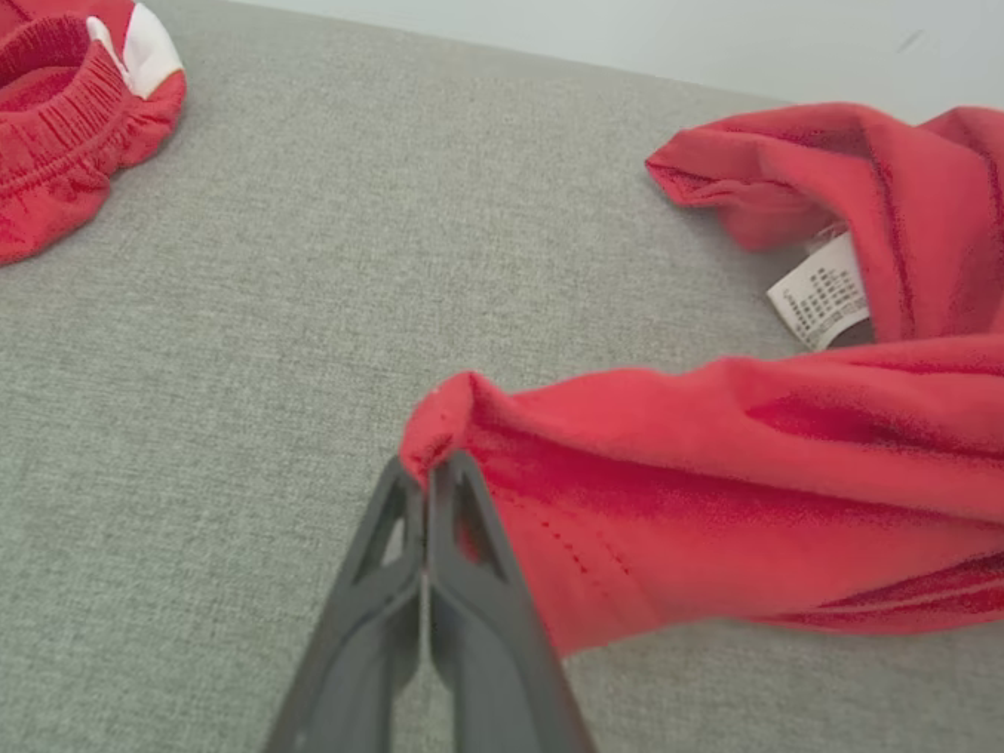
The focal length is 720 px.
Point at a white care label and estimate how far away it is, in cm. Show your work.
Location: (816, 297)
Opposite edges: (804, 261), (852, 327)
Span in the image = sqrt((852 - 804)^2 + (327 - 261)^2) = 82 px
Actual span ≈ 2.5 cm
Distance = focal length * actual span / span in the image = 720 * 2.5 / 82 = 22.0 cm
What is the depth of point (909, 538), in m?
0.137
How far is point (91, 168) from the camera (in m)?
0.226
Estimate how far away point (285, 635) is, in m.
0.155
